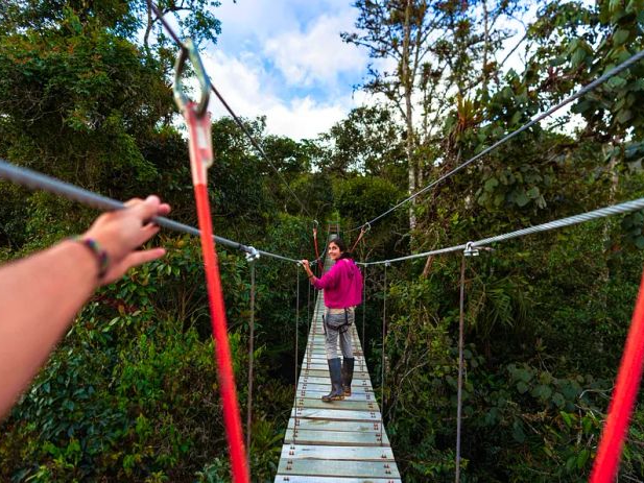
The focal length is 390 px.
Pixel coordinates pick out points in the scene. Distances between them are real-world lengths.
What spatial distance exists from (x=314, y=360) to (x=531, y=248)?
80.6 inches

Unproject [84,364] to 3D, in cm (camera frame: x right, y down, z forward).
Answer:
(-142, 74, 234)

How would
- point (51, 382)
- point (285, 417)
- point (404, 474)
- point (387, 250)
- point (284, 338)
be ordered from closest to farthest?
point (51, 382) → point (404, 474) → point (285, 417) → point (284, 338) → point (387, 250)

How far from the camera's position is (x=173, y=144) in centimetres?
529

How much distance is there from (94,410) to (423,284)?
2.28 meters

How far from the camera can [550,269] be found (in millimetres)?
3703

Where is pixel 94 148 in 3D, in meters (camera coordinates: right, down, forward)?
(-2.50, -1.02, 4.30)

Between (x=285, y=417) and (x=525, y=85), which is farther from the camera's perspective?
(x=285, y=417)

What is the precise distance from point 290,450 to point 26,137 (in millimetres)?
4339

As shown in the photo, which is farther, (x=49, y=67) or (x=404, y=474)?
(x=49, y=67)

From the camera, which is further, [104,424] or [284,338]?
[284,338]

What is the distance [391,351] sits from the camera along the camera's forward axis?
3.23 m

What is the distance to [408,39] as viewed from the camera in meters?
7.22

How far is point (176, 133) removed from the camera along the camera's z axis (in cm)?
535

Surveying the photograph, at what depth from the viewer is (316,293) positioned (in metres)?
6.04

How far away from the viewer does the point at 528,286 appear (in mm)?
3179

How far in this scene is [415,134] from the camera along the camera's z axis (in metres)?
7.56

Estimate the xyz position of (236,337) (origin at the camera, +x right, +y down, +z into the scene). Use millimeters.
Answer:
(-680, 764, 3115)

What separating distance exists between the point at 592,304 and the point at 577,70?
3.09 m

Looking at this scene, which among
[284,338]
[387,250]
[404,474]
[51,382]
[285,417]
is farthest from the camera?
[387,250]

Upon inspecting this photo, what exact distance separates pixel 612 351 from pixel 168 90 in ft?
20.0

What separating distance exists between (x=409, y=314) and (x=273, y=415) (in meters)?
1.60

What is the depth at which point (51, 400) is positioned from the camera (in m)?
2.12
